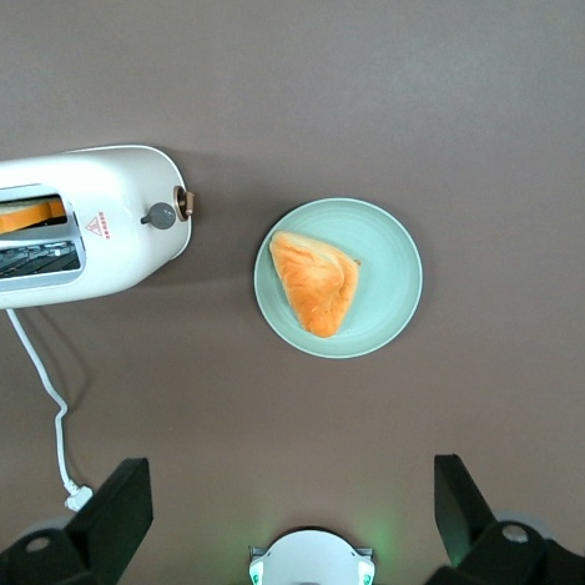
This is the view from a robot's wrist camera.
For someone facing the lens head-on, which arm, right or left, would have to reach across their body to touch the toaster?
left
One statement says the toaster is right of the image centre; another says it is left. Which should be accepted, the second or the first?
the second
